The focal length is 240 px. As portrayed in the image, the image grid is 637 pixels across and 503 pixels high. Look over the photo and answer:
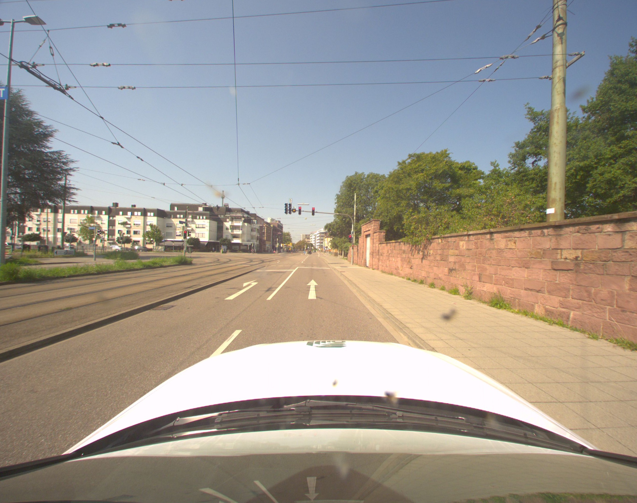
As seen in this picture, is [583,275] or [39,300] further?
[39,300]

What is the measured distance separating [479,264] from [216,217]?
84194 mm

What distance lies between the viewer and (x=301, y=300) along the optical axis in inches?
290

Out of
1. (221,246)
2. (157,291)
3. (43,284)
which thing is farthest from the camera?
(221,246)

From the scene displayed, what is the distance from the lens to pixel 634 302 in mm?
3395

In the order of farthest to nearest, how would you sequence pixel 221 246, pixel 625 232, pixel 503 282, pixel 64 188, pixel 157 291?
pixel 221 246
pixel 64 188
pixel 157 291
pixel 503 282
pixel 625 232

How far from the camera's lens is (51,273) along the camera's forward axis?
10323mm

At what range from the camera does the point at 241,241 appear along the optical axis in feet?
260

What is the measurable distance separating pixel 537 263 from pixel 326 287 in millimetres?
6661

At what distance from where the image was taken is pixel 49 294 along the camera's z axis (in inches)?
286

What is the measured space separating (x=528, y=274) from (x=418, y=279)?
17.7 feet

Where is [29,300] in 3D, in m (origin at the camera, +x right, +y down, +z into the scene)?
(-7.95, 1.36, 6.46)

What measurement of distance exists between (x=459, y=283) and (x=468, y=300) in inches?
40.4

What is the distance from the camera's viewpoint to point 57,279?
33.7 feet

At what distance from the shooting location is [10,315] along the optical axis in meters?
5.08

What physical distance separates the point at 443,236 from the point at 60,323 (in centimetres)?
1036

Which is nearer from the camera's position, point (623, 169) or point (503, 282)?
point (503, 282)

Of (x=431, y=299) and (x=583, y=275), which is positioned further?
(x=431, y=299)

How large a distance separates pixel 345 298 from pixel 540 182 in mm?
22243

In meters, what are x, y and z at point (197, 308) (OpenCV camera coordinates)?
(-3.31, 1.52, 6.28)

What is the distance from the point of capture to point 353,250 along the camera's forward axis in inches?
1124

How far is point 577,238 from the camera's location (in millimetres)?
4151

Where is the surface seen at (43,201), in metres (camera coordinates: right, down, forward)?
(-33.29, -5.75, 28.38)
